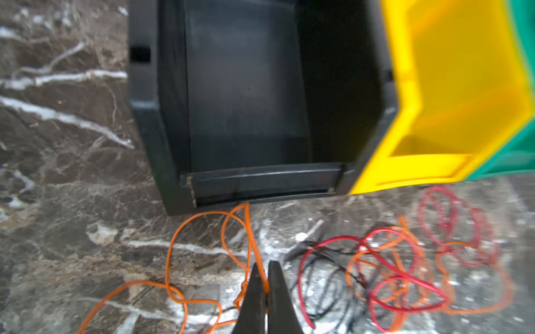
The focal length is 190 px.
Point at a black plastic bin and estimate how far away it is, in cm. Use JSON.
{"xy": [262, 98], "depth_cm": 15.7}
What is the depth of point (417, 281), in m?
0.170
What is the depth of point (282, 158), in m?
0.155
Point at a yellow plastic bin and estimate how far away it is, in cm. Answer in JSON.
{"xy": [461, 78], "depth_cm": 15.6}
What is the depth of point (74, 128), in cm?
12.3
